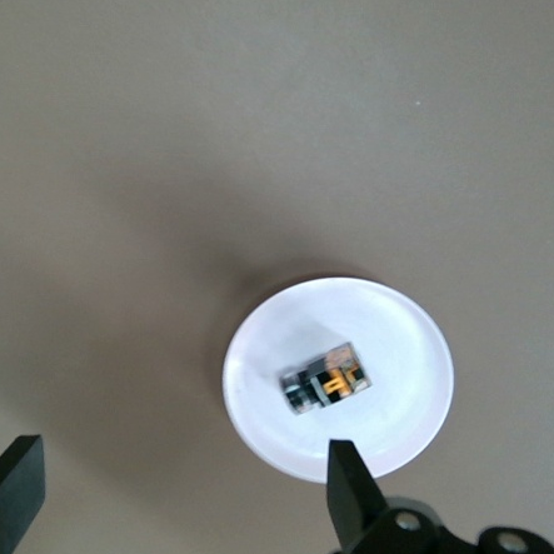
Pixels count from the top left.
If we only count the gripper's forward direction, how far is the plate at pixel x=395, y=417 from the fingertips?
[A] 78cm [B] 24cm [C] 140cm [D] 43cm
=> B
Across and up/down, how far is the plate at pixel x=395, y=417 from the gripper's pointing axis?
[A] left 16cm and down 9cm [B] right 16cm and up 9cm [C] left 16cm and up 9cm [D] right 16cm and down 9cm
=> D
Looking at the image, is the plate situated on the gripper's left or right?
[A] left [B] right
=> B
